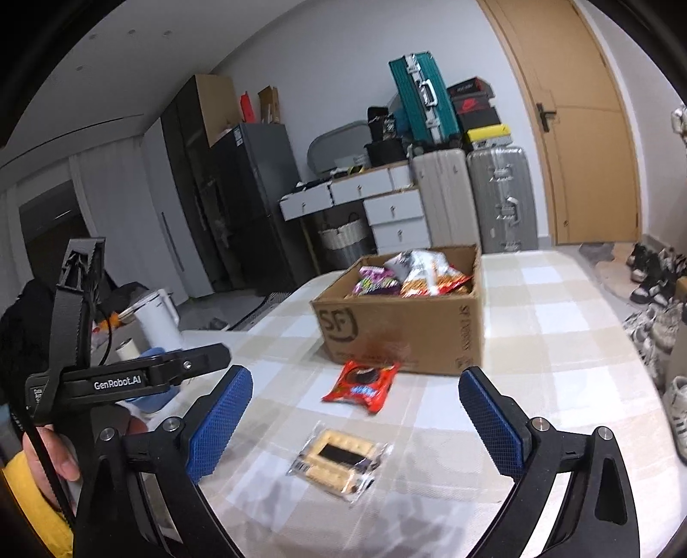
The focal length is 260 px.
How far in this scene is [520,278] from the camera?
1.397 ft

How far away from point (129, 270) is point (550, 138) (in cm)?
452.4

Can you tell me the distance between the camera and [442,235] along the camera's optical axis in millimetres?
1451

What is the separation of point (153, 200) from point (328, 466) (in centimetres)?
389.9

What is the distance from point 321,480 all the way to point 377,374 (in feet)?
0.438

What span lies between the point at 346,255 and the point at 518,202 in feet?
3.737

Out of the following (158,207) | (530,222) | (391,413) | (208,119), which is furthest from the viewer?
(158,207)

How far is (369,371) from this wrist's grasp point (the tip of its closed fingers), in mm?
175

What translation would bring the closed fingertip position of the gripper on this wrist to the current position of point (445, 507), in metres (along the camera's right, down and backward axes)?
(0.068, 0.126, -0.018)

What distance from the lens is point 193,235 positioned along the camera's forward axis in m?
2.528

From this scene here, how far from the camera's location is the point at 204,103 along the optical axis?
169.2 cm

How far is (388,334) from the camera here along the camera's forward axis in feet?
0.986

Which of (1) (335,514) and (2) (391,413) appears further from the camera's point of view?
(2) (391,413)

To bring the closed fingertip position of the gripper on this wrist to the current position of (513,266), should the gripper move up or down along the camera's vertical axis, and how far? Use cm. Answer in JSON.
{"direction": "up", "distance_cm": 10.0}

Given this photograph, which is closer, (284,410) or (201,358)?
(201,358)

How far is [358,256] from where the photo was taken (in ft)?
5.913

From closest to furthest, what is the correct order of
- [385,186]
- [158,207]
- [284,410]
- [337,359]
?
1. [284,410]
2. [337,359]
3. [385,186]
4. [158,207]

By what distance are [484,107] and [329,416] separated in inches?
66.59

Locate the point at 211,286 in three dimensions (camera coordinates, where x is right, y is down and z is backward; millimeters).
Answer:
(-1694, -130, -2779)

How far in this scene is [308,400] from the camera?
0.313m

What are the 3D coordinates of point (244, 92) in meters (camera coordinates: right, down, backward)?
(-1.138, -2.088, -1.903)

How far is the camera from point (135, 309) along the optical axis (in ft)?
2.478

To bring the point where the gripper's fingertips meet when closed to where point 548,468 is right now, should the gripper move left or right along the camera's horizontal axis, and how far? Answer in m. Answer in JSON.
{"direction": "right", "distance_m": 0.049}

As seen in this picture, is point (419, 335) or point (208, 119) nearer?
point (419, 335)

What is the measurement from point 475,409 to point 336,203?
165.8 cm

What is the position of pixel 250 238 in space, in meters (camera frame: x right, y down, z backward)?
(-0.897, -0.502, -2.083)

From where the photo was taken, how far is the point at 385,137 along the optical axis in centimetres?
135.0
